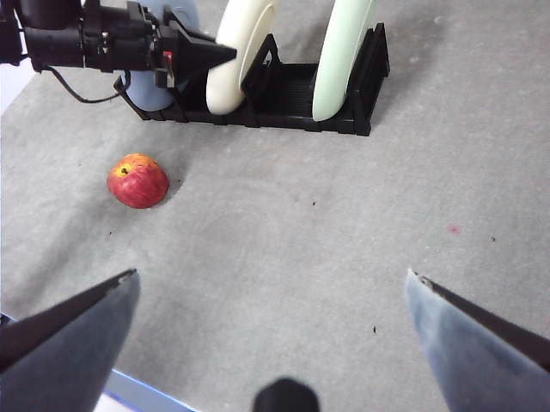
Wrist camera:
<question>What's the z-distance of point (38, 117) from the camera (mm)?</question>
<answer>Looks like 788 mm.</answer>
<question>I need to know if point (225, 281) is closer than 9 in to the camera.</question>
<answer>No</answer>
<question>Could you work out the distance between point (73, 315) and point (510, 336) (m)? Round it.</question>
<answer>My estimate is 0.10 m.</answer>
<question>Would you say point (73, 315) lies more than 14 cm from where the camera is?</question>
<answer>No</answer>
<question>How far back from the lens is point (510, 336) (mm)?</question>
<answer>Looks like 91 mm.</answer>
